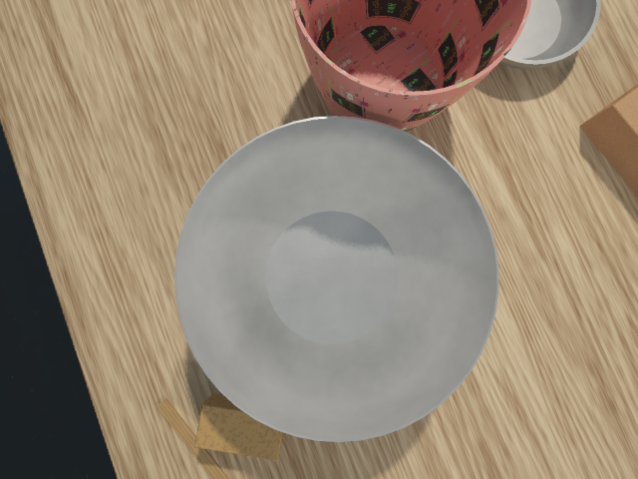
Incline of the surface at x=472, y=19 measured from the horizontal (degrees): 80
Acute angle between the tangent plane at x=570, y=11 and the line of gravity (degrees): 50
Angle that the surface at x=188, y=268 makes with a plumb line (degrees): 10
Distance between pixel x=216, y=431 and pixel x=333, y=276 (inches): 6.9
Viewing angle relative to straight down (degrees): 7
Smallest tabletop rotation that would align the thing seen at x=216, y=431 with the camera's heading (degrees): 83
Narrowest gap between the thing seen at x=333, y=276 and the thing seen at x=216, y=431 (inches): 1.3
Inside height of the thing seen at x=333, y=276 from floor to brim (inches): 4.4
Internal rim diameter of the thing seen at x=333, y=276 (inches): 9.4
